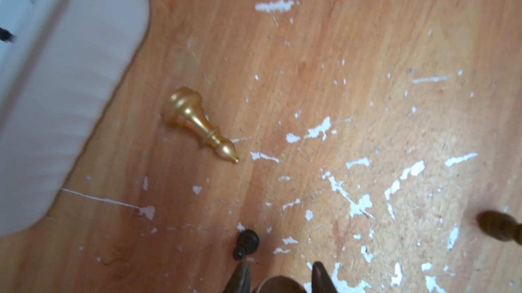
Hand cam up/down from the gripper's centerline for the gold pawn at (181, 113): Up
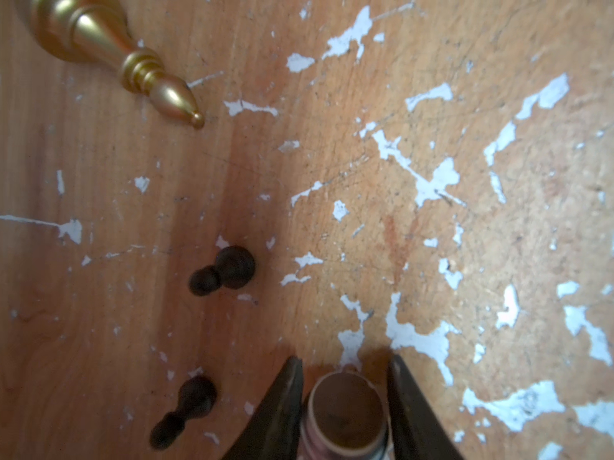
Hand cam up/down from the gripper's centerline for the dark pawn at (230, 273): Up
